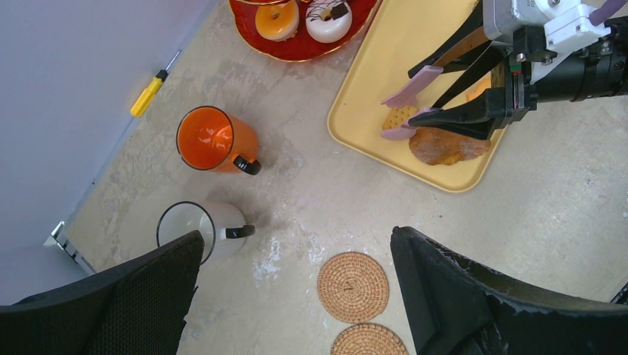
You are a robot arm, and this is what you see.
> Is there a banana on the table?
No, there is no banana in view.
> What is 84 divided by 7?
12
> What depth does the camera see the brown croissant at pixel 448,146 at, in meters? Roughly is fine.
Approximately 0.41m.
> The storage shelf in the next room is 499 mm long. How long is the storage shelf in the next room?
499 mm
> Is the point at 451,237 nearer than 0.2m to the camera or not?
No.
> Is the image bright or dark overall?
Fairly bright
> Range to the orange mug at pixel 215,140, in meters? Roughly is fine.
Somewhere near 0.49m.
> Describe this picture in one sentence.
A robot gripper reaches over a yellow tray of baked items on a table that also holds mugs, woven coasters, a screwdriver and a red dish of donuts.
